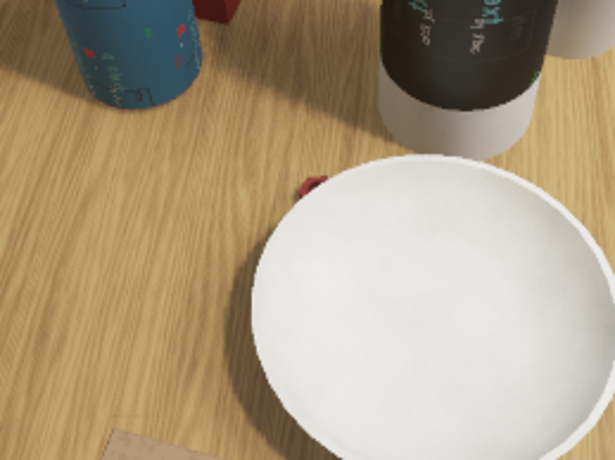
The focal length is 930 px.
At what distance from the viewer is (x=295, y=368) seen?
0.39 m

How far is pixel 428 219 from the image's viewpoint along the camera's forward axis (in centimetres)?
42.6

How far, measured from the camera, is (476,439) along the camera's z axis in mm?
377

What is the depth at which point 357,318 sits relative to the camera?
410 millimetres

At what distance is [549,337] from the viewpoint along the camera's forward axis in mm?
397

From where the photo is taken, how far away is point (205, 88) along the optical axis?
0.49m
